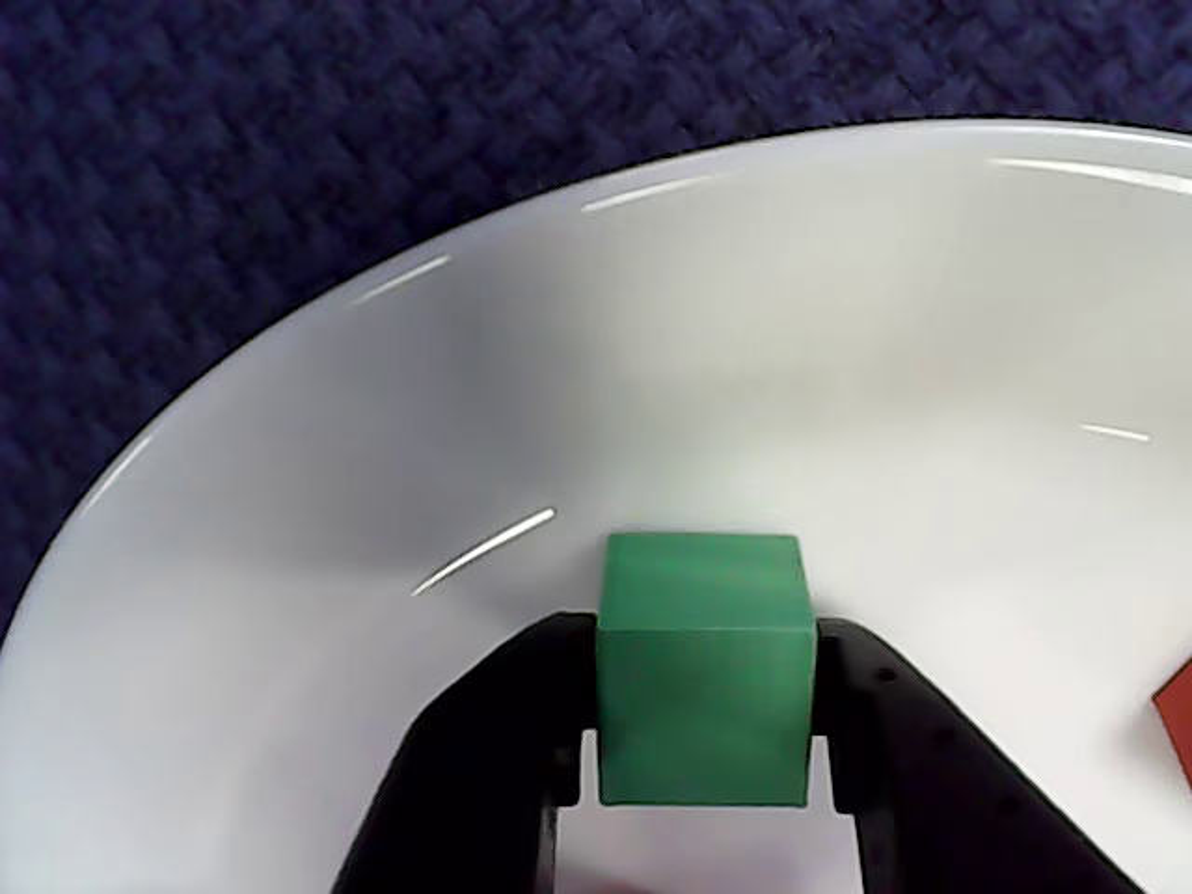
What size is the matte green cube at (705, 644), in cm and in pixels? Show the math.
True size ≈ 2.9 cm
Edge pixels: (703, 803), (708, 535)
Size in pixels = √((708 - 703)² + (803 - 535)²) = 268 px
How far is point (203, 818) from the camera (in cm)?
12.3
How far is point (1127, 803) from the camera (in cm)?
11.8
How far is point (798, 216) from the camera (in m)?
0.095
